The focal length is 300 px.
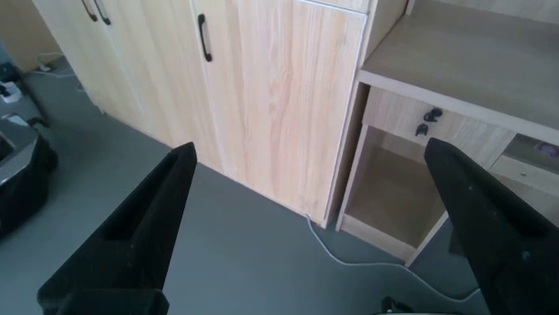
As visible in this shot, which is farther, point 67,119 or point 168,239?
point 67,119

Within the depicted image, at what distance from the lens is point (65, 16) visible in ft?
3.404

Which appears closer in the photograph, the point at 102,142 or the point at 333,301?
the point at 333,301

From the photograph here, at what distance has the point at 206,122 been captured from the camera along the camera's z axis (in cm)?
102.6

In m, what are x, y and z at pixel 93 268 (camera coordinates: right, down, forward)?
(-0.046, 0.027, 0.073)

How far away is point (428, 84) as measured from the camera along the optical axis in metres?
0.602

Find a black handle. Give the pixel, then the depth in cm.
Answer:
[203, 39], 77.2 cm

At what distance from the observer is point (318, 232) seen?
3.654 feet

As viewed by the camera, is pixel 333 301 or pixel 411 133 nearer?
pixel 411 133

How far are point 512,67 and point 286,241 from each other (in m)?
0.823

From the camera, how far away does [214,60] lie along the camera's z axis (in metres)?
0.817

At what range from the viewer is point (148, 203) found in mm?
95

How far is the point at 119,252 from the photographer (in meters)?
0.077

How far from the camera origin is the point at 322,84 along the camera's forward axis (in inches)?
27.44

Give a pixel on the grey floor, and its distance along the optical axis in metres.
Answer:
[244, 241], 1.091 metres

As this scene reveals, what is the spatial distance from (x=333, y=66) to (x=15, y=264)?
1220 millimetres

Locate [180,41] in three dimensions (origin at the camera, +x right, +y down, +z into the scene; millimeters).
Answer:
(-274, -319, 836)

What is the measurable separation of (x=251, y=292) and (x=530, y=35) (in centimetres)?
104.6

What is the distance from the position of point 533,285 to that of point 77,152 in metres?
1.581
